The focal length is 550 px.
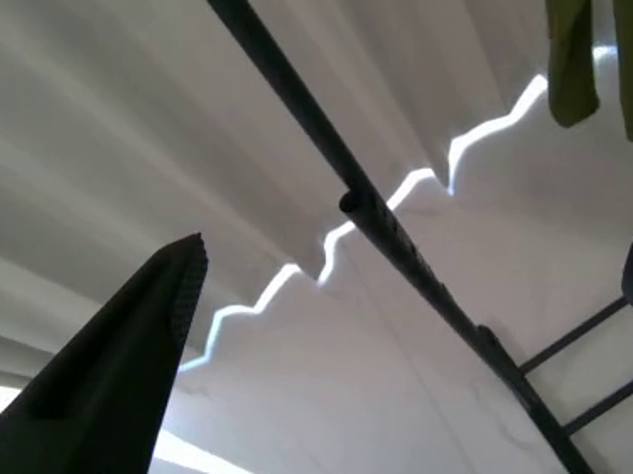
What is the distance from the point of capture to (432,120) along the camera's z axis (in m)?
1.347

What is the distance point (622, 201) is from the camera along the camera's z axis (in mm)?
1138

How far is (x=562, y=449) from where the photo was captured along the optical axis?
930mm

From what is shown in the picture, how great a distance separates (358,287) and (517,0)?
76.6cm

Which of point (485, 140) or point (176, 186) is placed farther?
point (485, 140)

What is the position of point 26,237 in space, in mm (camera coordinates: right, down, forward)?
(-583, 2, 1172)

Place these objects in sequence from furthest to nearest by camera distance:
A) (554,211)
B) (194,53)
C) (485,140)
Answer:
(485,140) > (554,211) > (194,53)

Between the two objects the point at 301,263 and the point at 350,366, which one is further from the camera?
the point at 301,263

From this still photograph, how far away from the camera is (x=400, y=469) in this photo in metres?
1.095

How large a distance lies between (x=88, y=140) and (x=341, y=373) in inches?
28.61

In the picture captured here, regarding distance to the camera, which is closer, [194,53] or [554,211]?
[194,53]

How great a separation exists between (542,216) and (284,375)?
0.728 metres

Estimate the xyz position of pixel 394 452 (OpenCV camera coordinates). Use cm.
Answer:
(16.4, 45.4, 111.9)

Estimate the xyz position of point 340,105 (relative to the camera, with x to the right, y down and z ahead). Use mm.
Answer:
(56, -290, 1236)

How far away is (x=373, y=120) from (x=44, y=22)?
0.676 metres

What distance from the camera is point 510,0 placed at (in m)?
1.218

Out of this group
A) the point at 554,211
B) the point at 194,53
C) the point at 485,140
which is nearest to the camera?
the point at 194,53

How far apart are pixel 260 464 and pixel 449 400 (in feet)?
1.560

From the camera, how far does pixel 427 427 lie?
3.640 feet

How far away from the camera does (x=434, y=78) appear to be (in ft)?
4.208

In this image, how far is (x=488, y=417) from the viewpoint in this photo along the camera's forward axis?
1055 mm

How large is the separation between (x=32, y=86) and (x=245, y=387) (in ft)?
2.684

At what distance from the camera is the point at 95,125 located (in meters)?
1.075
